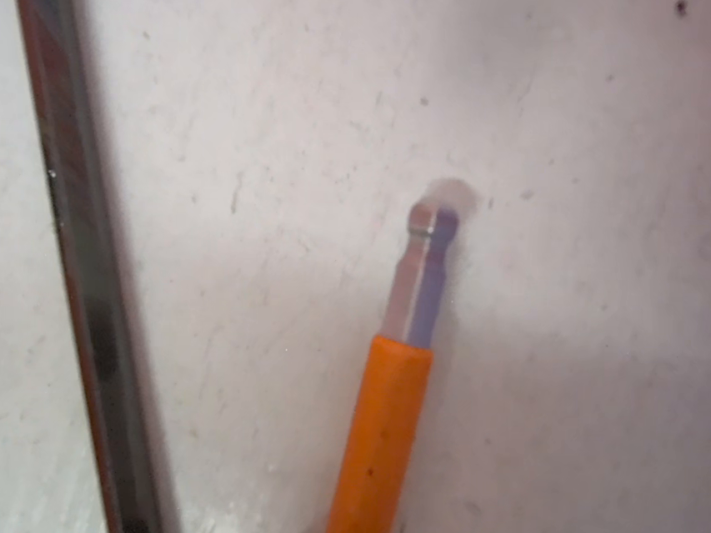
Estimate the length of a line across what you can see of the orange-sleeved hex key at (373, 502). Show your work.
Physical span ≈ 1.0 cm
Edge pixels: (335, 493), (396, 508)
Span in the image = √((396 − 335)² + (508 − 493)²) = 63 px
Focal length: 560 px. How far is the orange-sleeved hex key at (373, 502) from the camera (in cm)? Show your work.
Distance = focal length × physical span ÷ span in the image = 560 × 1.0 ÷ 63 = 8.9 cm
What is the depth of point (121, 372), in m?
0.098
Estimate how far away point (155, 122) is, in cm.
10.1
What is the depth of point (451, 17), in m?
0.094
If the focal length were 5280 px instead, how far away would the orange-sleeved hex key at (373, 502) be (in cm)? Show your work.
Distance = focal length × physical span ÷ span in the image = 5280 × 1.0 ÷ 63 = 83.8 cm
